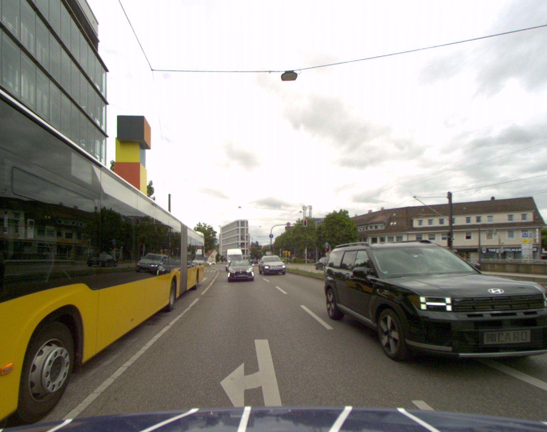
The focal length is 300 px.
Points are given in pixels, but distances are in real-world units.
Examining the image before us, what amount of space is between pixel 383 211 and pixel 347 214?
10.1m

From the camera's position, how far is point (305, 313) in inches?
328

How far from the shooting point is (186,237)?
1103 centimetres

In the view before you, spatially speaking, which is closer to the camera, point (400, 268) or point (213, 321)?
point (400, 268)

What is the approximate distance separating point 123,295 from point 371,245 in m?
65.8

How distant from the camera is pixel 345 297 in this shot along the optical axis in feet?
19.4

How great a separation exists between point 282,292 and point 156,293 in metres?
7.73

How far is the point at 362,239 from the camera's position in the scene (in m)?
68.1

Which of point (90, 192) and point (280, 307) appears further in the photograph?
point (280, 307)

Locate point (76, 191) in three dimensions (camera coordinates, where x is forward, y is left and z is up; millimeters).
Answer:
(3364, 2285, 285)

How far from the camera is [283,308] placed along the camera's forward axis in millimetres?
9326

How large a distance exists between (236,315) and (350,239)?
55.4 meters

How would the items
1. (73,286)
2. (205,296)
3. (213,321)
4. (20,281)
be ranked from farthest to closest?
(205,296) → (213,321) → (73,286) → (20,281)

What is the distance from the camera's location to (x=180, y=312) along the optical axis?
8782 mm

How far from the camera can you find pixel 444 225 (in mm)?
59870

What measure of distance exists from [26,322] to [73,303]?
2.36 ft

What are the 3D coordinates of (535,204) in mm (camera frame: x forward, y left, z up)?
(57885, -46184, 1577)

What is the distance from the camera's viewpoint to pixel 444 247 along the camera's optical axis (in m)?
59.0

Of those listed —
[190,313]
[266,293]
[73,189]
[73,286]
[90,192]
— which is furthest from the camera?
[266,293]

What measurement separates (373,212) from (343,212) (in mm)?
12058

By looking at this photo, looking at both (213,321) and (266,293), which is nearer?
(213,321)

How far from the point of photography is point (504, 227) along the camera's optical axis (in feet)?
182

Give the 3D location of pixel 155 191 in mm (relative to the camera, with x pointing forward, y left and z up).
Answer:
(40563, 16185, 3306)
